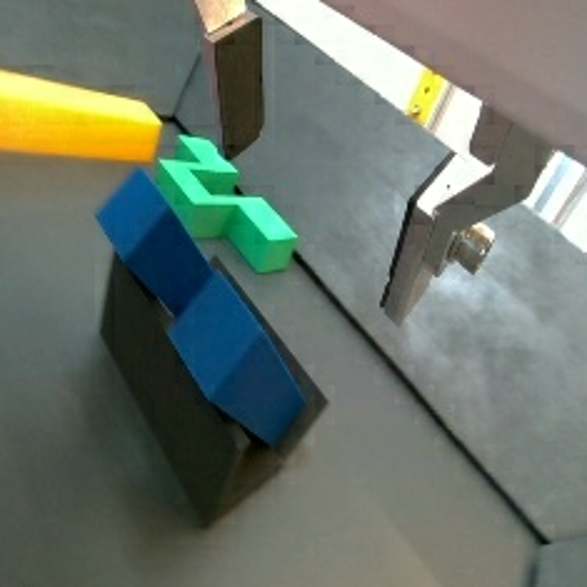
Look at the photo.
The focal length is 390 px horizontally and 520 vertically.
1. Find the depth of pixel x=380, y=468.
Around 287 millimetres.
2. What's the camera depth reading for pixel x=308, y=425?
Its depth is about 241 millimetres.
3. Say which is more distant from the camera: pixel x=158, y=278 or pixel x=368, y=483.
I think pixel x=368, y=483.
